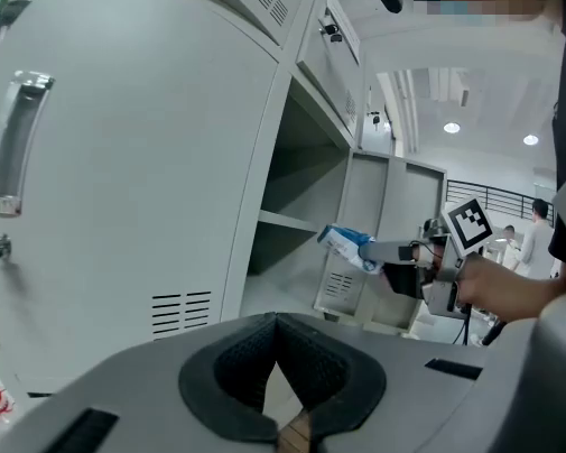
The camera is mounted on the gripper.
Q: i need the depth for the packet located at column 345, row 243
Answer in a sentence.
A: Looking through the camera, the packet located at column 345, row 243 is about 10.2 inches away.
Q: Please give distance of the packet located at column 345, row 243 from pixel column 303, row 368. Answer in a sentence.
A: A straight line from the packet located at column 345, row 243 to pixel column 303, row 368 would be 8.2 inches long.
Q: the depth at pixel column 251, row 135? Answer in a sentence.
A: The scene depth at pixel column 251, row 135 is 7.4 inches.
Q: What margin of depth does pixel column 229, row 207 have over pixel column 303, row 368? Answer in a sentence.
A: Pixel column 229, row 207 sits deeper in the scene than pixel column 303, row 368, by 4.2 inches.
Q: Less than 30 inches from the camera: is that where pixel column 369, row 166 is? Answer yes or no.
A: Yes.
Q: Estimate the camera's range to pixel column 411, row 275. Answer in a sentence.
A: Along the camera's viewing axis, pixel column 411, row 275 is 8.9 inches out.
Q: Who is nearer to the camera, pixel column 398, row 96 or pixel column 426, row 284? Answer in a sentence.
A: Out of pixel column 398, row 96 and pixel column 426, row 284, closest to the camera is pixel column 426, row 284.
